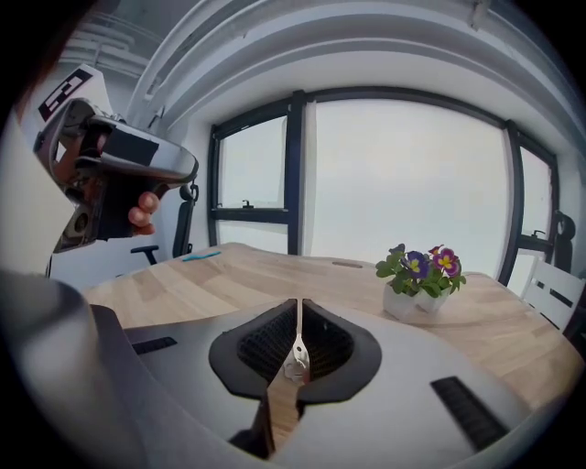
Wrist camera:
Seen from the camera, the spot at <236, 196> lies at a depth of 1144mm.
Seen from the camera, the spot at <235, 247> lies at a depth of 695mm.
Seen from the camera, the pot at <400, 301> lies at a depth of 223mm.
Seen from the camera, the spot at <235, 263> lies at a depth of 503mm.
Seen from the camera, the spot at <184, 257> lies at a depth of 495mm.
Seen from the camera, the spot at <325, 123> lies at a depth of 784mm.
